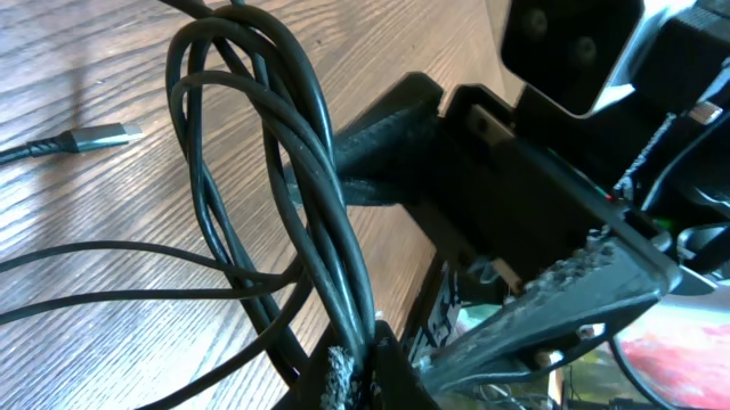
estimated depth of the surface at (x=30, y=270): 16.0 cm.
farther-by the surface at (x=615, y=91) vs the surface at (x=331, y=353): 3.5 cm.
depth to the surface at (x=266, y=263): 26.8 cm.
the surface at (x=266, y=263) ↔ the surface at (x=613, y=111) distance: 22.5 cm.
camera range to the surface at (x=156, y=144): 20.7 cm.
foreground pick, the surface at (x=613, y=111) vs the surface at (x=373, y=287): The surface at (x=613, y=111).
